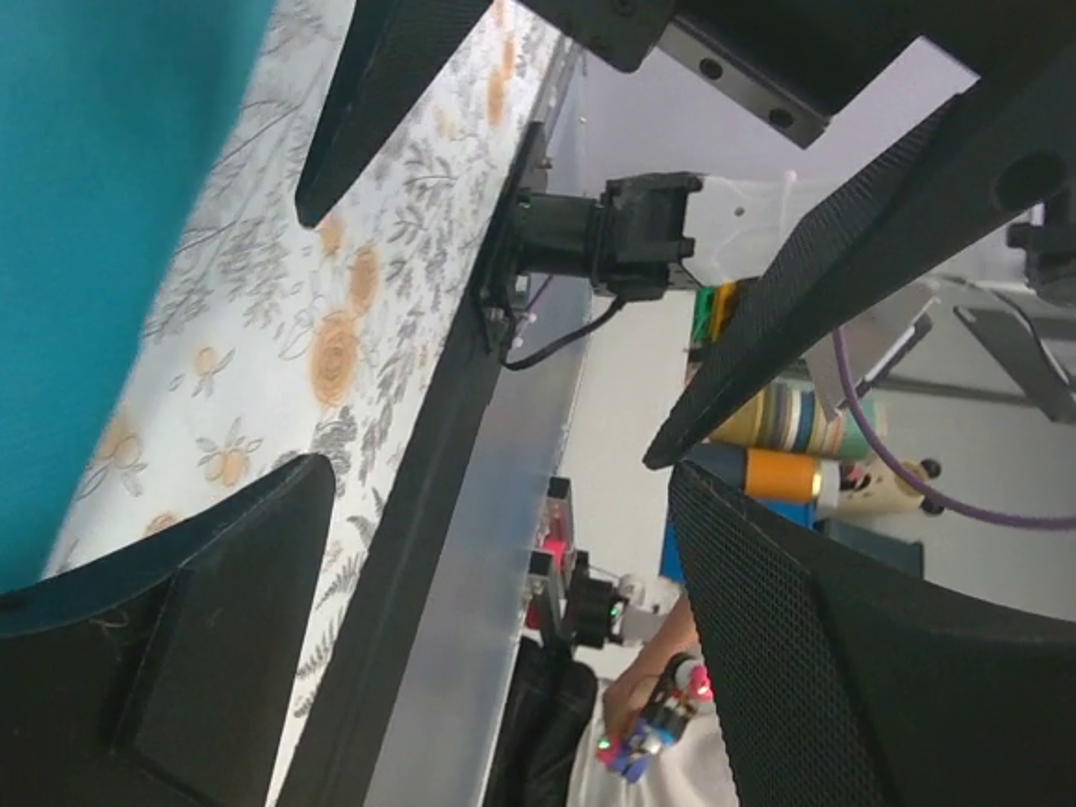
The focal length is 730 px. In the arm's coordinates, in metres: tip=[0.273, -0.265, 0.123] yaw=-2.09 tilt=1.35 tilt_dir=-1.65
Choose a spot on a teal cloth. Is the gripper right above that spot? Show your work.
Teal cloth: pixel (93, 56)
Where the gripper would land: (51, 407)
Error right in the image ≈ 0.036 m
Error up in the image ≈ 0.077 m
Image right, in the arm's axes = (cos(yaw), sin(yaw)) = (cos(-2.09), sin(-2.09)) = (-0.496, -0.868)
Image up, in the arm's axes = (-sin(yaw), cos(yaw)) = (0.868, -0.496)
Move = error right × image right + error up × image up = 0.036 × (-0.496, -0.868) + 0.077 × (0.868, -0.496) = (0.049, -0.069) m
Goal = tip + move = (0.273, -0.265) + (0.049, -0.069) = (0.322, -0.334) m
Distance to move = √(0.049² + (-0.069)²) = 0.085 m
Lined up (within 0.02 m)? 0.085 ≥ 0.02, so no
